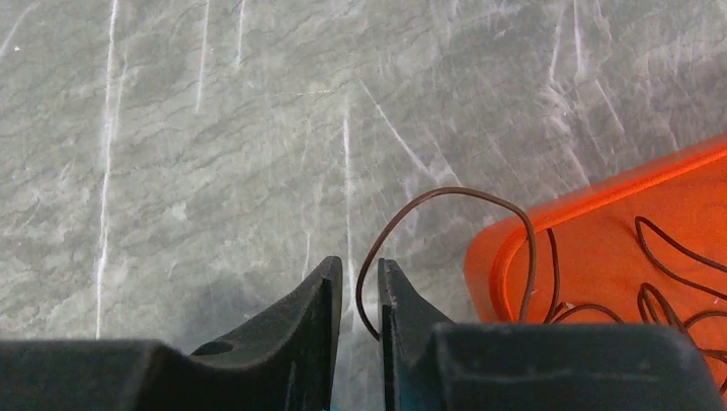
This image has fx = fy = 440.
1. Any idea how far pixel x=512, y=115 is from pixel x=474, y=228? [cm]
5.3
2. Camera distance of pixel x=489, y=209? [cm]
19.4
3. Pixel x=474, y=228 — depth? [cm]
19.4
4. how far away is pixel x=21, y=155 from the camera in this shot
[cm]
21.0
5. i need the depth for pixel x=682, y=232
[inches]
7.3
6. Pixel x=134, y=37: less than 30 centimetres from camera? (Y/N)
Y
